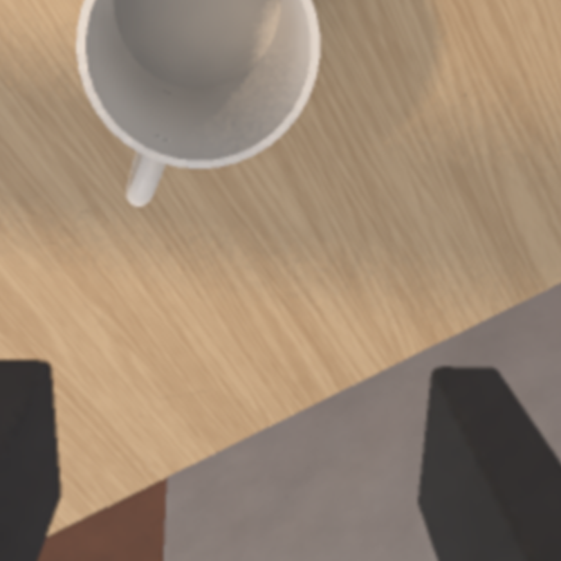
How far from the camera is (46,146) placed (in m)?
0.38

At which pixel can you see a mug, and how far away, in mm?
(196, 43), 360 mm

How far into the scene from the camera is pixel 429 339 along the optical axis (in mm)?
462

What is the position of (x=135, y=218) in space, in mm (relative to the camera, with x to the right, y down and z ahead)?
(-78, -34, 405)

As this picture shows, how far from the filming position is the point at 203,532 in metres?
0.86

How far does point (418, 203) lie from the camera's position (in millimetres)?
418

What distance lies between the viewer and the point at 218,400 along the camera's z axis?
0.47m

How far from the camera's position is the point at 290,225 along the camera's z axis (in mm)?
416

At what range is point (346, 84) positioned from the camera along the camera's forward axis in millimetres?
382

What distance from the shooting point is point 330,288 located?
0.44 metres
